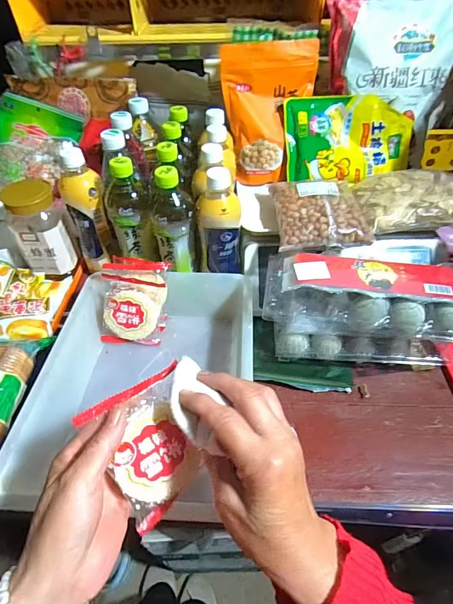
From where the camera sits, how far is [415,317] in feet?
1.449

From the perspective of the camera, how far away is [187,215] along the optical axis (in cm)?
51.3

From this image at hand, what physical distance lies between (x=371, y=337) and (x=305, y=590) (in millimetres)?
317

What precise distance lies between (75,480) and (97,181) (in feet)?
1.463

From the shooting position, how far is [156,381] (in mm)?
288

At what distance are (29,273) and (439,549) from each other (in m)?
1.085

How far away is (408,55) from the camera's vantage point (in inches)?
23.17

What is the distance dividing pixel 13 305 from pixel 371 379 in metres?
0.508

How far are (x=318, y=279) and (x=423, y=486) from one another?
0.265 m

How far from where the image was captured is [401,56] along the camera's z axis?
589mm

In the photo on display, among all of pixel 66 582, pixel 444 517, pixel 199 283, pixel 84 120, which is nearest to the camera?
pixel 66 582

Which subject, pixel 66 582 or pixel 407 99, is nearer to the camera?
pixel 66 582

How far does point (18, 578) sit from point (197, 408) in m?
0.147

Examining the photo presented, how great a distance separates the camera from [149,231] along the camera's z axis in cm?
55.4

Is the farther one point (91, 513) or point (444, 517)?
point (444, 517)

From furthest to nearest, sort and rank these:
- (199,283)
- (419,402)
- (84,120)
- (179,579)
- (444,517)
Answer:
(179,579), (84,120), (199,283), (419,402), (444,517)

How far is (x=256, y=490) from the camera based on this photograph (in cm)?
22.1

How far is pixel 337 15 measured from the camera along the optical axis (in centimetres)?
58.3

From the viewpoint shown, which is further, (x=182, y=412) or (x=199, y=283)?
(x=199, y=283)

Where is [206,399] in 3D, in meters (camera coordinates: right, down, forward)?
(-0.014, 0.068, 0.253)

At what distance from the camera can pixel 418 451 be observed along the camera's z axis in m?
0.440

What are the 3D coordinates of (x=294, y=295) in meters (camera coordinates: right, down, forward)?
(0.093, -0.008, 0.495)

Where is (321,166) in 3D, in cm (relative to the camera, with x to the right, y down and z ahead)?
(16.5, -23.5, 62.9)
